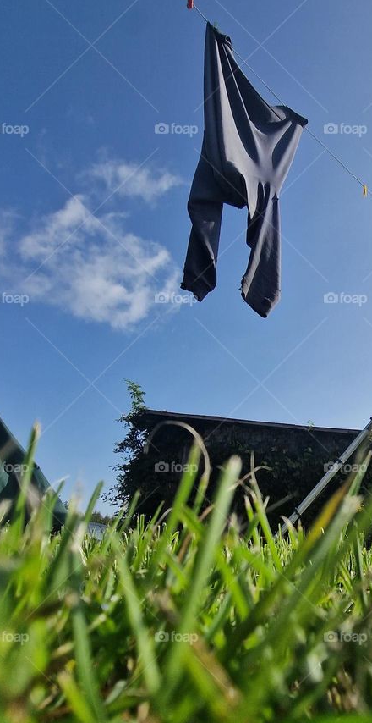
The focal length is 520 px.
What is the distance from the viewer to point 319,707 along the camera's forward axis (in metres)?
0.22

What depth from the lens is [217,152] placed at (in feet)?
13.7

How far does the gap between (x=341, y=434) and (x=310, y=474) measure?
816mm

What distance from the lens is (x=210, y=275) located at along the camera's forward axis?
4.20 m

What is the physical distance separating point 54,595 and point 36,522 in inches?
2.0

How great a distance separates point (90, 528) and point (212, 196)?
11.8 feet

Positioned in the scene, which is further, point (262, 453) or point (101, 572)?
point (262, 453)

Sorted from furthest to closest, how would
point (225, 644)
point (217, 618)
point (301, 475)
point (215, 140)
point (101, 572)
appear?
point (301, 475)
point (215, 140)
point (101, 572)
point (217, 618)
point (225, 644)

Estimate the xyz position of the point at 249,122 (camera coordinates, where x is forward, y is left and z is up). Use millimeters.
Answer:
(4753, -562, 2069)

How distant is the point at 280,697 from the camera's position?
0.19 meters

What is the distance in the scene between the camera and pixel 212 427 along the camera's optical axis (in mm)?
7868

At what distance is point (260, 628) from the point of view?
285 millimetres

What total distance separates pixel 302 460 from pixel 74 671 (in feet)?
24.7

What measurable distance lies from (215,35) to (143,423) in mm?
5033

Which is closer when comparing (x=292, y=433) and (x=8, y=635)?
(x=8, y=635)

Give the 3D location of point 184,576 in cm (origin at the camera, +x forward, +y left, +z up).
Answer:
(30, 0, -13)

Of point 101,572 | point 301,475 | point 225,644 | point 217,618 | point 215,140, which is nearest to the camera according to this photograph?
point 225,644

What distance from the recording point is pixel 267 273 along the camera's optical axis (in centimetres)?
462

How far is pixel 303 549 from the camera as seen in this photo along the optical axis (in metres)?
0.23

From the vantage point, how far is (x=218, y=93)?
4.47m

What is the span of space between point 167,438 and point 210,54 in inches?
189

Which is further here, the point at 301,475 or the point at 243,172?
the point at 301,475

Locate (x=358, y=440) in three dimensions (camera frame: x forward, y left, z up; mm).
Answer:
(2222, -759, -346)
